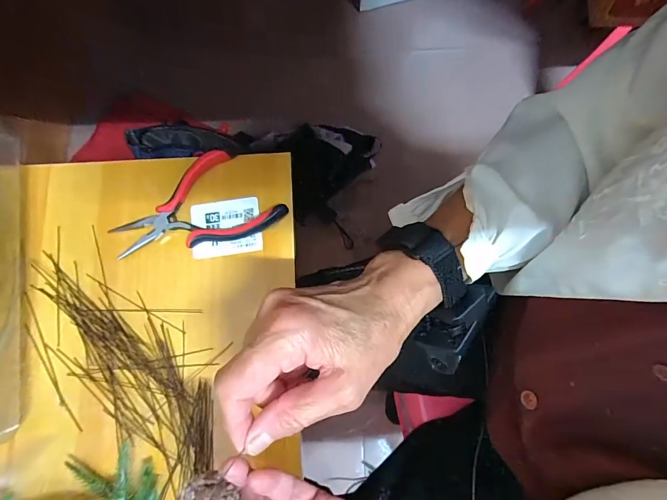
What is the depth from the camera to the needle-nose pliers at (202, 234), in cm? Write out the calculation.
Edges: (109, 232), (287, 207)
Physical size parallel to the image plane ≈ 15.5 cm
Size in pixels = √((287 − 109)² + (232 − 207)²) = 180 px
Focal length ≈ 360 px
Depth = focal length × physical size ÷ size in pixels = 360 × 15.5 ÷ 180 = 31.0 cm
